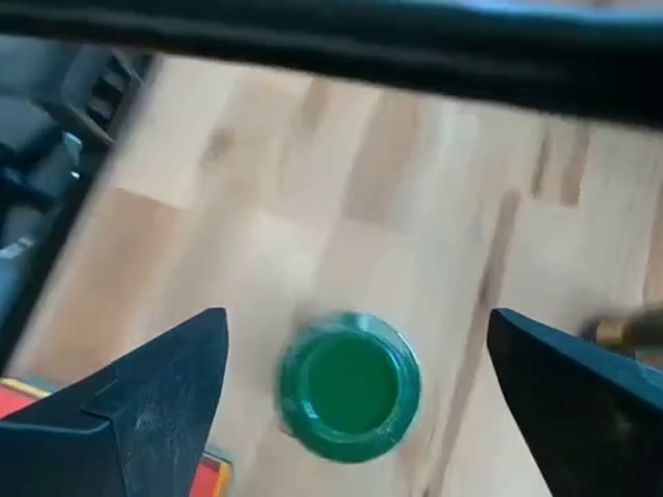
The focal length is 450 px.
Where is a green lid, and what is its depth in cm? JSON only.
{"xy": [348, 384], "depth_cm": 13.4}
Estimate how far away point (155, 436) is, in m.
0.070
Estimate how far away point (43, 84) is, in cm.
22.9
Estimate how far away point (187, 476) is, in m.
0.083
